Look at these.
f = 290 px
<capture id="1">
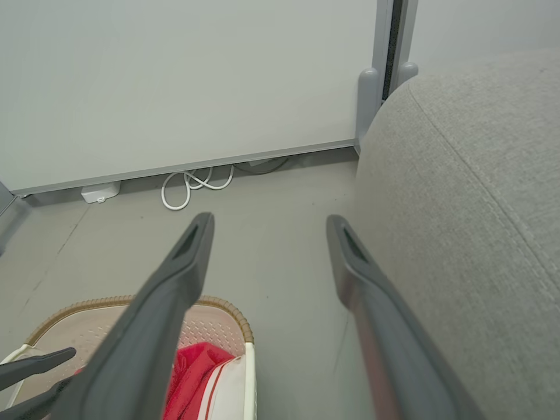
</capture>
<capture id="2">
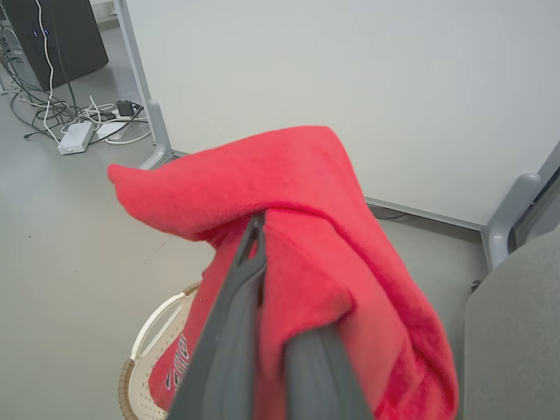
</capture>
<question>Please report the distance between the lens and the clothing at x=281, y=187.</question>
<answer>approximately 9.2 centimetres</answer>
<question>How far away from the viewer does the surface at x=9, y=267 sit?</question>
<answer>approximately 67.1 centimetres</answer>
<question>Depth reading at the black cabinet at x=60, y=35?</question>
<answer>approximately 151.9 centimetres</answer>
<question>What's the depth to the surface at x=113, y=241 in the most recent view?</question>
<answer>approximately 73.6 centimetres</answer>
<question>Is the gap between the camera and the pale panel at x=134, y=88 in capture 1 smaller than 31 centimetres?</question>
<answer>no</answer>
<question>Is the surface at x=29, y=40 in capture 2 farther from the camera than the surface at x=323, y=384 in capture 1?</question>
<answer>yes</answer>
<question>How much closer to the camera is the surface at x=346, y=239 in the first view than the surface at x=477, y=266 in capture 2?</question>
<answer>60.5 centimetres</answer>
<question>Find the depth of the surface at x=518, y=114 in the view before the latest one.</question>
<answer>approximately 20.6 centimetres</answer>
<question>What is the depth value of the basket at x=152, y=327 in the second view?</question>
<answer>approximately 42.7 centimetres</answer>
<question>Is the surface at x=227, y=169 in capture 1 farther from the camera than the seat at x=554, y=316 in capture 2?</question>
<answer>yes</answer>
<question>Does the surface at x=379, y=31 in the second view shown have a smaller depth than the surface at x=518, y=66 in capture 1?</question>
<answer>no</answer>
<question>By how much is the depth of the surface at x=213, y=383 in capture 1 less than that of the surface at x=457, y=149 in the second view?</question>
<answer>23.4 centimetres</answer>
